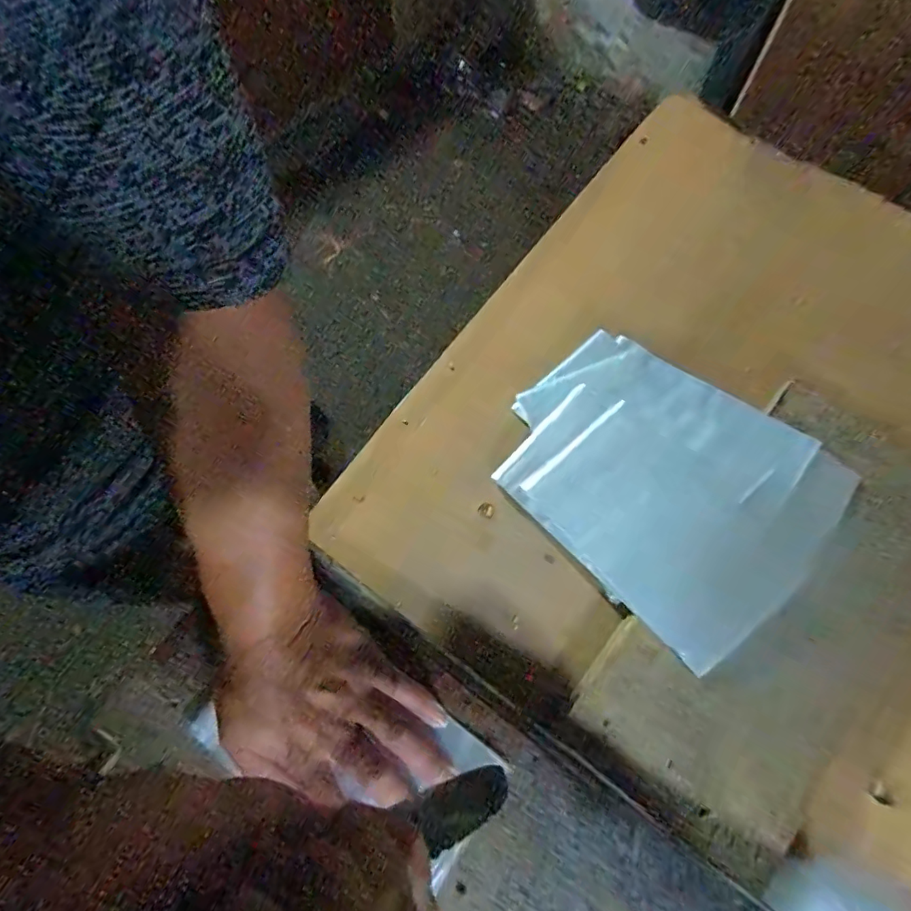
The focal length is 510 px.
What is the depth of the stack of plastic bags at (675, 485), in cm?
41.5
